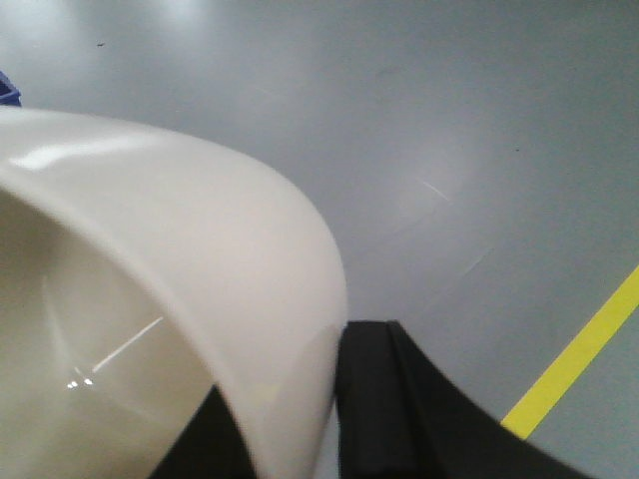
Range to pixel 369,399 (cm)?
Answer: 9.0 cm
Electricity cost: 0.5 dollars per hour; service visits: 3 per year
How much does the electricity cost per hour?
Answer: 0.5 dollars
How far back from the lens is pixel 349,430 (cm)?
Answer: 8.4 cm
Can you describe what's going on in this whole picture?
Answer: A glossy, cream-white curved object, like a bowl or plate, fills much of the left side close to the camera, with dark gripper parts by its lower edge. Behind it is a smooth grey surface with a yellow stripe at the right. A bit of something blue peeks in at the left edge.
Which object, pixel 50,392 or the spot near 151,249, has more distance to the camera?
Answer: pixel 50,392
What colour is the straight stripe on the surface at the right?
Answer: Yellow
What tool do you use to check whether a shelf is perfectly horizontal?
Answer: A spirit level
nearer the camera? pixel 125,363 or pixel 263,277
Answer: pixel 263,277
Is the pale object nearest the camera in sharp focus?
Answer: No, it looks soft and blurry.
